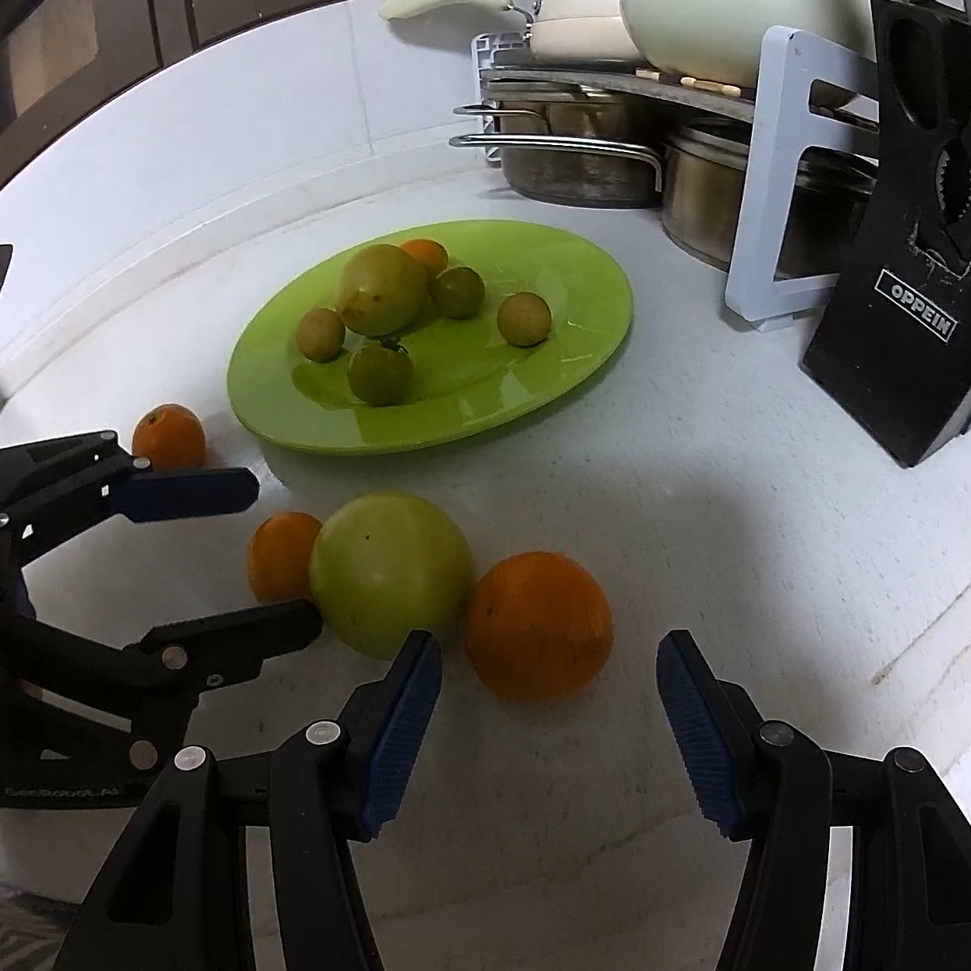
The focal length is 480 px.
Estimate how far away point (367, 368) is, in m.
0.188
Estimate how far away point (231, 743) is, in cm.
12.3
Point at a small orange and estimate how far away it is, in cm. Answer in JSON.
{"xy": [281, 554], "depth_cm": 13.6}
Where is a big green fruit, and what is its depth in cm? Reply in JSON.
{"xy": [390, 570], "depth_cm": 11.6}
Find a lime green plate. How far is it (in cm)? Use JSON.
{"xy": [588, 340], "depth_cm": 20.5}
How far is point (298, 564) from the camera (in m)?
0.138
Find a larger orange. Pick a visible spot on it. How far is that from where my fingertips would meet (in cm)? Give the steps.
Where the fingertips would meet: pixel (553, 641), depth ≈ 12.9 cm
Larger orange: pixel (538, 625), depth ≈ 11.2 cm
Ahead = object depth - fingertip depth = 11.2 - 12.9 = -1.7 cm
Right of the fingertips ≈ -0.4 cm
Down from the fingertips ≈ -0.9 cm
Straight-line distance = √(ahead² + right² + down²) = √((-1.7)² + (-0.4)² + (-0.9)²) = 2.0 cm
